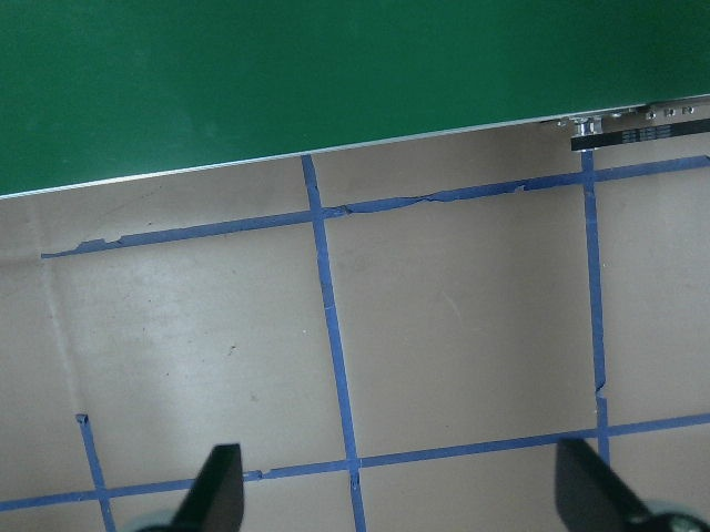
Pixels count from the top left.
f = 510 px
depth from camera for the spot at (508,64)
~369 mm
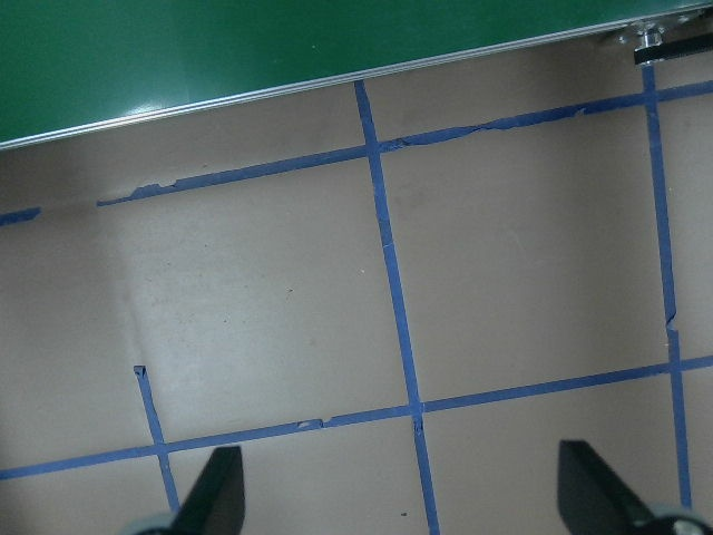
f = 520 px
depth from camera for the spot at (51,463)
~502 mm
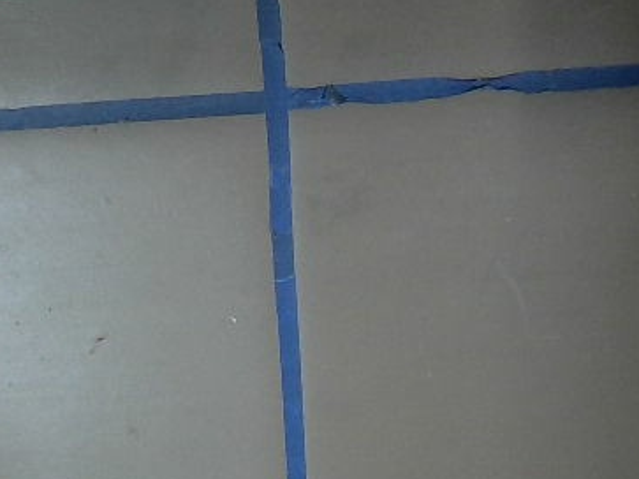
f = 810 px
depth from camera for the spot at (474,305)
~406 mm
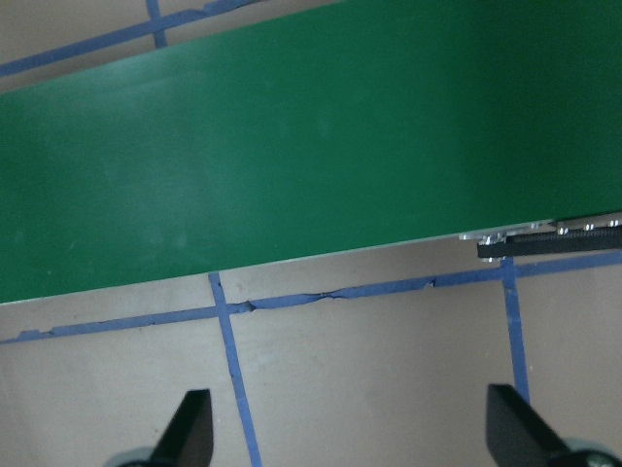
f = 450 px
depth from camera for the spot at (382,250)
~353 mm
